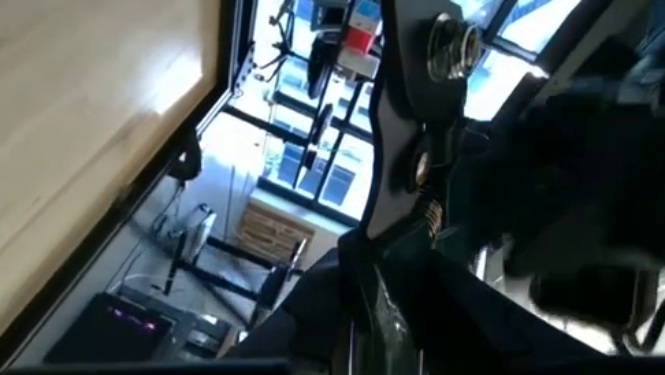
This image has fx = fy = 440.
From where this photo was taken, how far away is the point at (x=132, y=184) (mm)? 533
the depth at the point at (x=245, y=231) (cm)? 502
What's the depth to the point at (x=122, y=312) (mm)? 2845
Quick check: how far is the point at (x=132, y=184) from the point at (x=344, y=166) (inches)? 179
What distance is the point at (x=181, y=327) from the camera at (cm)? 308
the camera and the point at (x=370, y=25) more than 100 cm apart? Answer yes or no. yes
